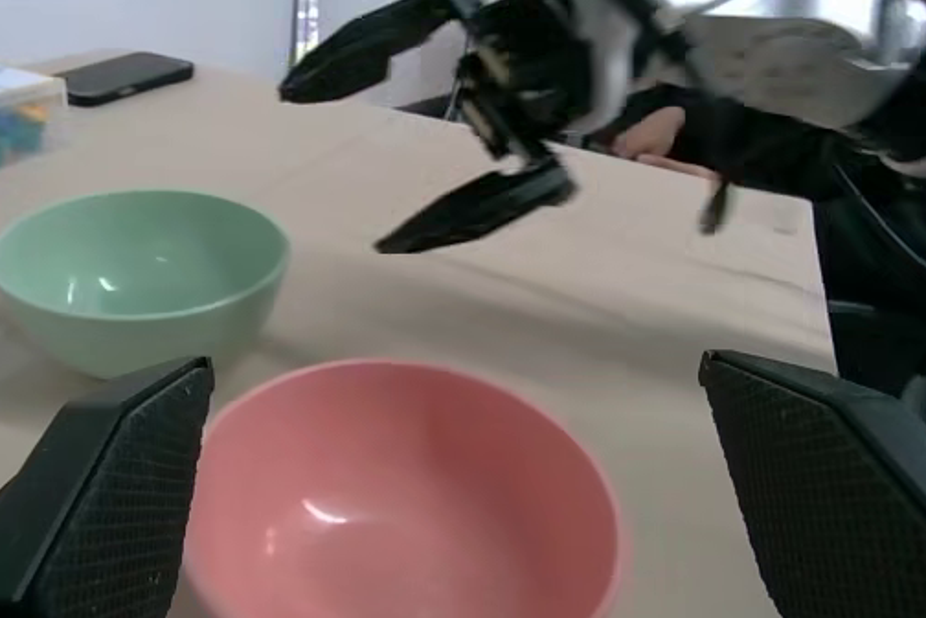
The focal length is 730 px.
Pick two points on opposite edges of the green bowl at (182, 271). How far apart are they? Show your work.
Actual size: about 12.6 cm
Opposite edges: (4, 303), (289, 252)
Size in pixels = sqrt((289 - 4)^2 + (303 - 252)^2) = 290 px
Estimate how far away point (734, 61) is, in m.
0.303
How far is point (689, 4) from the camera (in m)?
0.272
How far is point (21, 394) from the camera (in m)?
0.329
